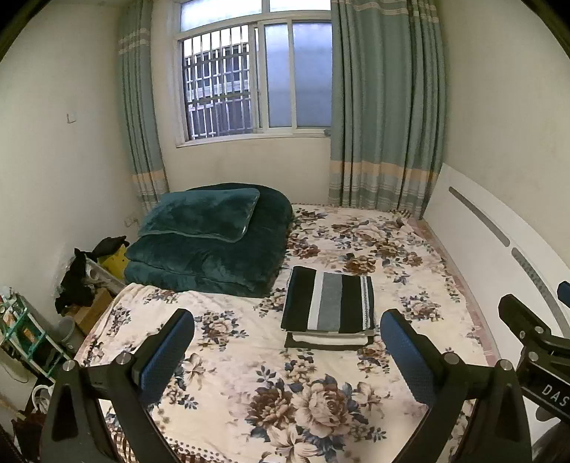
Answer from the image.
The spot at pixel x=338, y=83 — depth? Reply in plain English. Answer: 122.1 cm, roughly.
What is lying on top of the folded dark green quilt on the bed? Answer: A green pillow
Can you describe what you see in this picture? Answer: A bed with a floral sheet stands by a curtained window, with a dark green quilt and pillow at one corner, a folded striped dark and grey cloth item in the middle, and black gripper fingers in the foreground.
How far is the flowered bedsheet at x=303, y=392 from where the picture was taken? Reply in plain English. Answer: Approximately 55.6 cm.
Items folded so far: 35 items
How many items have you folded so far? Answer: I have folded 35 items so far.
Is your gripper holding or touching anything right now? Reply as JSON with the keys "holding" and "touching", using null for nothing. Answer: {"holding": null, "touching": null}
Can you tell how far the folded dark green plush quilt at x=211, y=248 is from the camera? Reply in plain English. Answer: Approximately 97.2 cm.
